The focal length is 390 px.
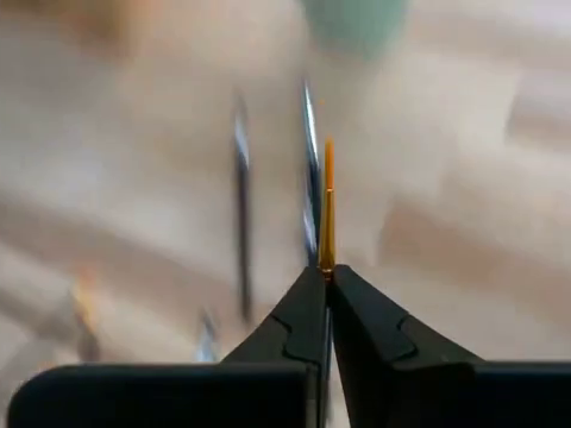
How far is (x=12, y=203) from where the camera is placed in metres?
0.278

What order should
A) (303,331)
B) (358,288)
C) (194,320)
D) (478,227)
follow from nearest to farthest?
(303,331) < (358,288) < (478,227) < (194,320)

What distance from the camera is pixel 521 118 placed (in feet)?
0.697

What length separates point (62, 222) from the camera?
0.268m

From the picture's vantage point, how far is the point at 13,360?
0.268 m

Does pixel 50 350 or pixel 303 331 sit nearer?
pixel 303 331

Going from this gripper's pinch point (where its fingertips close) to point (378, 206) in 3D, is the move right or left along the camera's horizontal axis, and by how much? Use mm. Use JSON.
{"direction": "right", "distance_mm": 42}

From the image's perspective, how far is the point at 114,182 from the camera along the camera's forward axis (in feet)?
0.860

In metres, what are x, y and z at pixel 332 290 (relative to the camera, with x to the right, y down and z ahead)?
(0.011, 0.018, 0.089)

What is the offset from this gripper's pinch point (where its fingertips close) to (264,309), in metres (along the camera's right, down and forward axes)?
(-0.025, 0.040, 0.126)

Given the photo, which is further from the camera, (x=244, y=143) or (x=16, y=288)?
(x=16, y=288)

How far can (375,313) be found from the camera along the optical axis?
74mm

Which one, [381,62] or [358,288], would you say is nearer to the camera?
[358,288]

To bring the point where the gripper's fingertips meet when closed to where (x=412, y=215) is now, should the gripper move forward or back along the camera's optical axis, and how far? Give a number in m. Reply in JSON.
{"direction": "forward", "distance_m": 0.112}

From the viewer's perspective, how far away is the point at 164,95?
259mm

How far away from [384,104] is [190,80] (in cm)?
12.7

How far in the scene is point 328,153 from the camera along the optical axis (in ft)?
0.765

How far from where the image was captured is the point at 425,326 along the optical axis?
69 millimetres

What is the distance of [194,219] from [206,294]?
4.8 centimetres

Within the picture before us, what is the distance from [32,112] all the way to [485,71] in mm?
305

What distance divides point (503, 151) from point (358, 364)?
19.0cm

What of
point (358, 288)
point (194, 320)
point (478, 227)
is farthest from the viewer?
point (194, 320)

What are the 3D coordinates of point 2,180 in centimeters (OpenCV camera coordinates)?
(-20.5, -2.5, 28.1)

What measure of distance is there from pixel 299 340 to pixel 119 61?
26.8cm

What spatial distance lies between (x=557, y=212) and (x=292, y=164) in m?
0.151

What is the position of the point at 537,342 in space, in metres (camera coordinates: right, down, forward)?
(0.136, 0.070, 0.203)

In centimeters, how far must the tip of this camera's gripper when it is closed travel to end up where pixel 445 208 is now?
13.6
